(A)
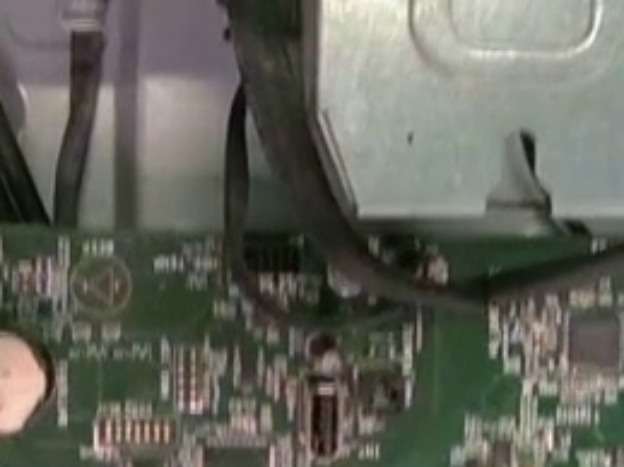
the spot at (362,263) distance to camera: 5.5in
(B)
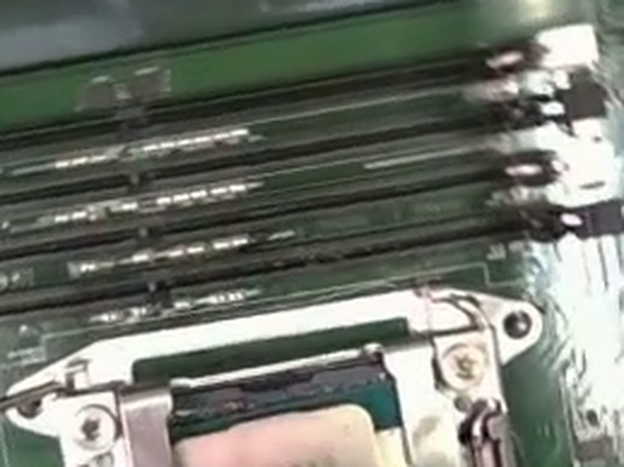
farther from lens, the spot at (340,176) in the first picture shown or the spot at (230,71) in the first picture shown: the spot at (230,71) in the first picture shown
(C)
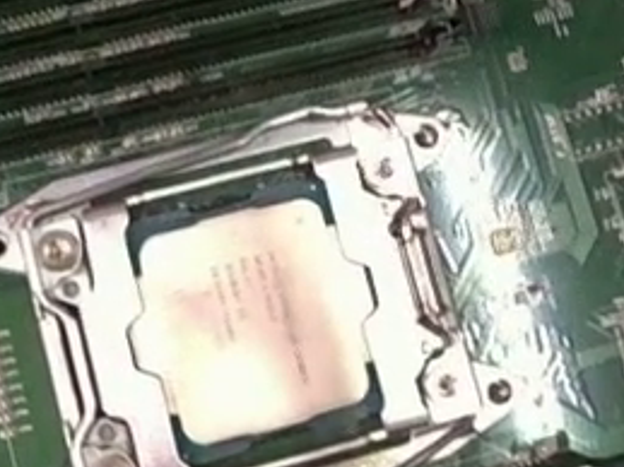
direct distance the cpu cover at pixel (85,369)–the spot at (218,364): 1.0in
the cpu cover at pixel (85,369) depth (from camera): 7.4in
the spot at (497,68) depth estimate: 8.5in
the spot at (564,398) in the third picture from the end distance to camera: 8.2in
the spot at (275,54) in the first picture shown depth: 4.9in
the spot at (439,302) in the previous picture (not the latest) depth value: 7.3in
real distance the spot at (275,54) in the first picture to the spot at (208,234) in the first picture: 3.1in
